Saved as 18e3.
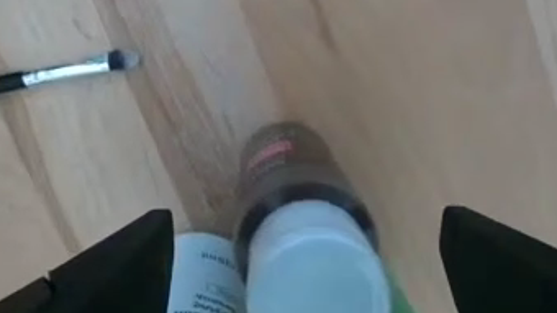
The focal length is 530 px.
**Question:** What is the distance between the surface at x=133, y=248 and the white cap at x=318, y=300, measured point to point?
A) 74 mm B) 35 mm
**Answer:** B)

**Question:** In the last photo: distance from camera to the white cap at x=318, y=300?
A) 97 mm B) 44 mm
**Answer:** A)

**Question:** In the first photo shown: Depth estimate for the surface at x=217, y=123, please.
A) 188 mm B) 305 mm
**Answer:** A)

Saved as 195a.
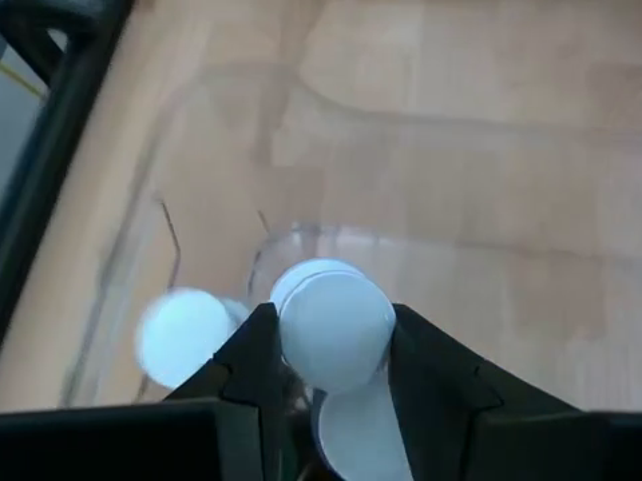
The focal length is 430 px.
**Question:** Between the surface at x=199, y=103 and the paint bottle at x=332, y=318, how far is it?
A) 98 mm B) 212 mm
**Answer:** B)

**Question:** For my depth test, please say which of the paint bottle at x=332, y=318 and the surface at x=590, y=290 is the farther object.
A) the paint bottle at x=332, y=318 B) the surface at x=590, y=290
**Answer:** B)

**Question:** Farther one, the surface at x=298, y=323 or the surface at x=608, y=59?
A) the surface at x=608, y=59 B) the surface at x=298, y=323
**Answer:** A)

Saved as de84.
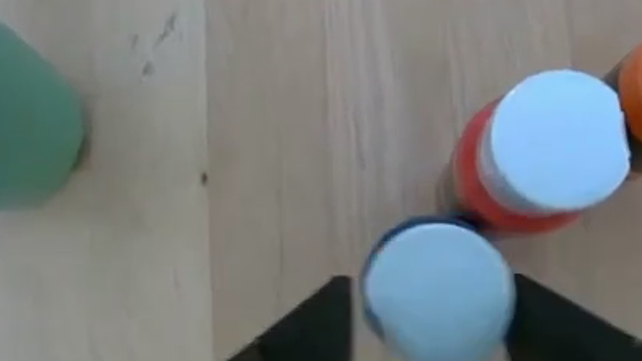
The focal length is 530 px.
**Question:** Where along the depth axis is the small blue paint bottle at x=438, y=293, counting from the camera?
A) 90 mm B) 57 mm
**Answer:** A)

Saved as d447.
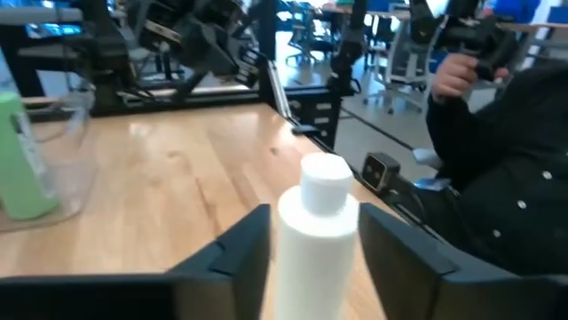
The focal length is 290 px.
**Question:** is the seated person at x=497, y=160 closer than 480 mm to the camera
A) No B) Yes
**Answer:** A)

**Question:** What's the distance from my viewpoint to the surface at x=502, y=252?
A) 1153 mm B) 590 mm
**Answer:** B)

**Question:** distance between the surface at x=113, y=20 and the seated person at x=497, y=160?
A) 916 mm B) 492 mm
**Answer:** A)

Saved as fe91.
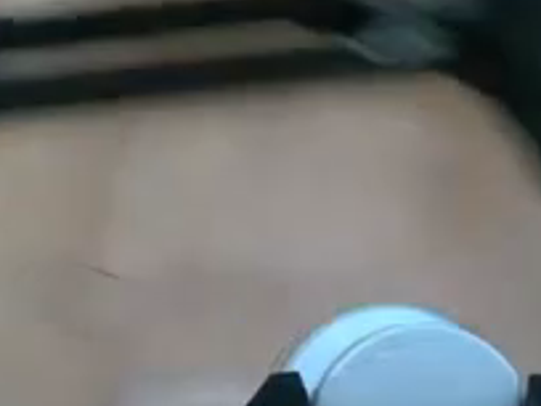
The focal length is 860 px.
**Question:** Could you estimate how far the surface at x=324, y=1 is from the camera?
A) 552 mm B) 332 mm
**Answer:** A)

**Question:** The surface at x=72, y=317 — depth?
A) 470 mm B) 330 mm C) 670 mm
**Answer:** A)

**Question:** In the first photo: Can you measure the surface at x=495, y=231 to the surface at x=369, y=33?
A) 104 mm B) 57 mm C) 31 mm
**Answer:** A)

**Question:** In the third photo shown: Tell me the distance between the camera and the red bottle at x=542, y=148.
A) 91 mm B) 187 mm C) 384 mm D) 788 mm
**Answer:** A)

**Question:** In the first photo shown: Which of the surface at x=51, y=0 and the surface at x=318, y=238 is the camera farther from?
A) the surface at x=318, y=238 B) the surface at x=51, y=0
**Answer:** B)

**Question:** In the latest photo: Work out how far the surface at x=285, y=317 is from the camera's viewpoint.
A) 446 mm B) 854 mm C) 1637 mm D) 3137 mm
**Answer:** A)

